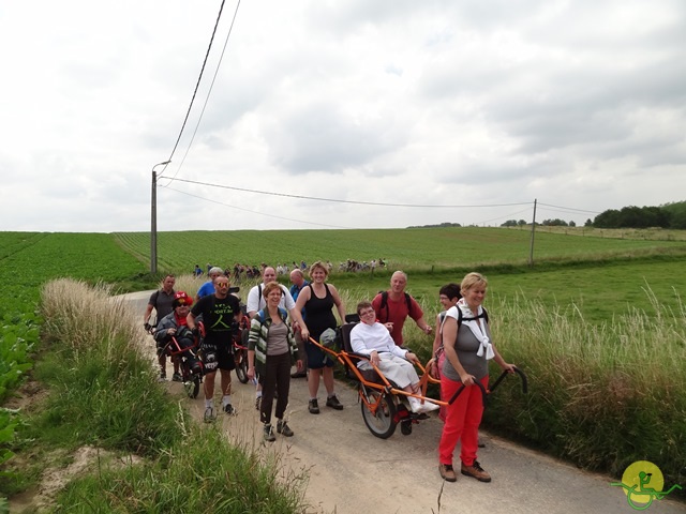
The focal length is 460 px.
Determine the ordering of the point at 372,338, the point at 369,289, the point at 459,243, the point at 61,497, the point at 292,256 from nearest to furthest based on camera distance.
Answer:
the point at 61,497 < the point at 372,338 < the point at 369,289 < the point at 292,256 < the point at 459,243

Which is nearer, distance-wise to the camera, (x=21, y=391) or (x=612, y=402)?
(x=612, y=402)

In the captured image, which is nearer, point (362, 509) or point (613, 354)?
point (362, 509)

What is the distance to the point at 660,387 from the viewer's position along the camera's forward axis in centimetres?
435

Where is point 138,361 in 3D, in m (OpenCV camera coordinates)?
(-2.64, 1.35, 5.99)

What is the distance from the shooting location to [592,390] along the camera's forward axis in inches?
181

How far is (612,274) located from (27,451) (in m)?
31.1

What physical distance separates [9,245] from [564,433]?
205 feet

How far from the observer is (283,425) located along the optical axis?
5137 mm

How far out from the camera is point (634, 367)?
4.68 m

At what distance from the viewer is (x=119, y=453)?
163 inches

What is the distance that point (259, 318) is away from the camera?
5086mm

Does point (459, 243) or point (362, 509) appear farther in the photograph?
point (459, 243)

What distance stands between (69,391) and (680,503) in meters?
6.10

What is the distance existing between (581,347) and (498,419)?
1.23m

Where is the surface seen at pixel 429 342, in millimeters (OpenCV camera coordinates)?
(1317, 1300, 7066)

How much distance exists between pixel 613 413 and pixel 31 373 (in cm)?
752

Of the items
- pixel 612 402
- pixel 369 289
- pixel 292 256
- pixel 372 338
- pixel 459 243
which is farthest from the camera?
pixel 459 243

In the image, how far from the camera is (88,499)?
10.4 ft

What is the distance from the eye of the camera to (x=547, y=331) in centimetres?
596

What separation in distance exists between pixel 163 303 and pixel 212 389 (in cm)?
267

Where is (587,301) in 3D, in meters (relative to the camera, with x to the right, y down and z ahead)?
(9.83, 1.78, 18.58)

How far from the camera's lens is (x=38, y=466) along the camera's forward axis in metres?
4.00
